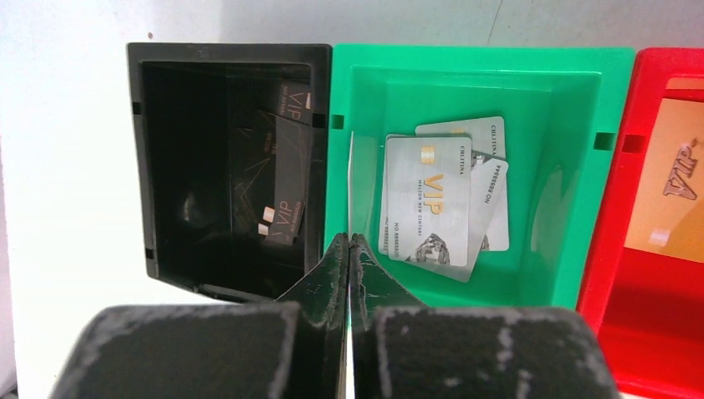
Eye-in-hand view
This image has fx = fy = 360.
The estimated depth of the surface at 27,171 from the camera is 35.5 cm.
The estimated depth of the surface at 480,241 from the camera is 23.3 cm.
The estimated depth of the surface at 475,296 from the camera is 24.1 cm.
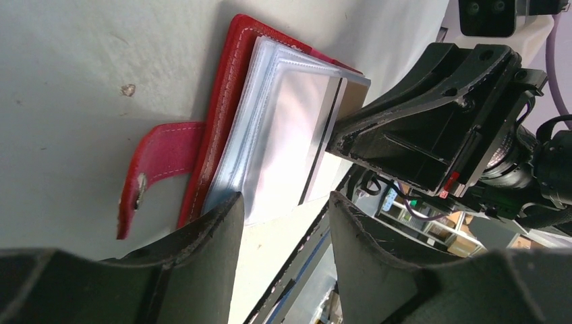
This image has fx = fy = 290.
The estimated depth of the surface at 330,133 from the camera is 19.4 cm.
The estimated depth of the surface at 137,98 from the camera is 8.5 cm.
The estimated depth of the surface at 166,209 from the camera is 11.6 cm.
